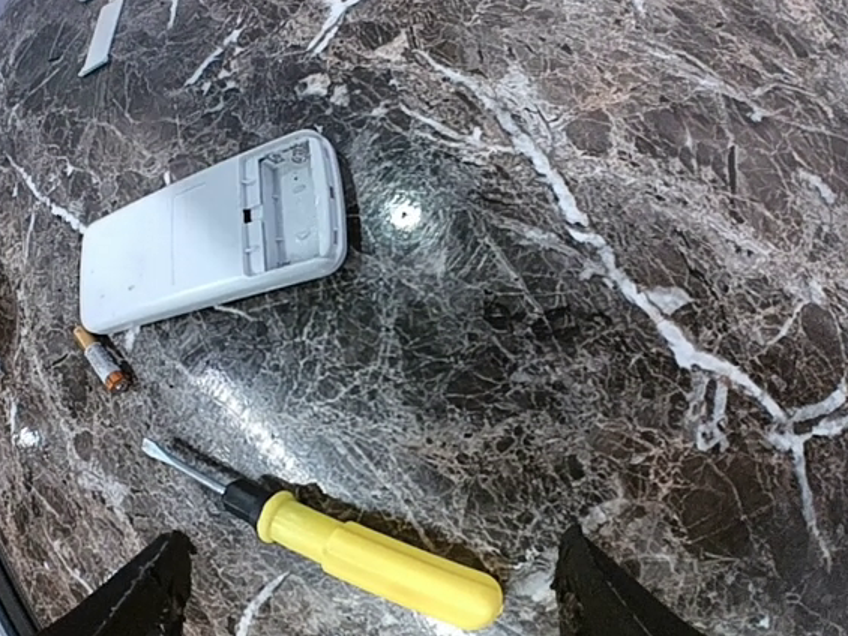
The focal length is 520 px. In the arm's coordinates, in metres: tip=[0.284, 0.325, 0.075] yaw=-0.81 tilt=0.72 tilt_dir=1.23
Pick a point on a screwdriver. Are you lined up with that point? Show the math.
Screwdriver: at (457, 594)
Spot straight below the gripper: (449, 506)
Gap right in the image ≈ 0.006 m
Gap up in the image ≈ -0.024 m
Image right, in the arm's axes = (cos(yaw), sin(yaw)) = (cos(-0.81), sin(-0.81)) = (0.689, -0.724)
Image up, in the arm's axes = (-sin(yaw), cos(yaw)) = (0.724, 0.689)
Move = gap right * image right + gap up * image up = 0.006 * (0.689, -0.724) + (-0.024) * (0.724, 0.689) = (-0.013, -0.021) m
New position = tip + move = (0.284, 0.325) + (-0.013, -0.021) = (0.271, 0.304) m
Length of the move = sqrt((-0.013)^2 + (-0.021)^2) = 0.025 m
Lined up (within 0.02 m)? 0.025 >= 0.02, so no
